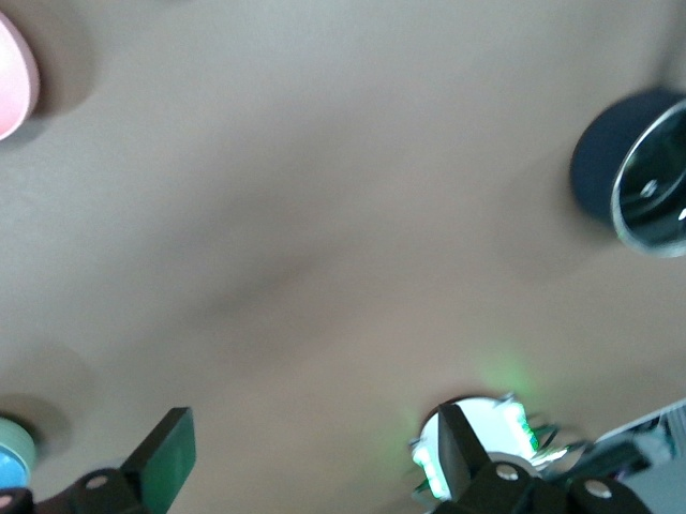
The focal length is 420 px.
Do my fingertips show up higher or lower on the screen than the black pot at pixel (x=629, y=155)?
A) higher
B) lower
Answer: B)
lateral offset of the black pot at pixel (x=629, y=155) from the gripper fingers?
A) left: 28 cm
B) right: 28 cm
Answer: B)
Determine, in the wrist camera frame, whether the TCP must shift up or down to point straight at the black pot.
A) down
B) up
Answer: B)
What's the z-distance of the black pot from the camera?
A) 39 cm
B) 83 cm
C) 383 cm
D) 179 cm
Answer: A)
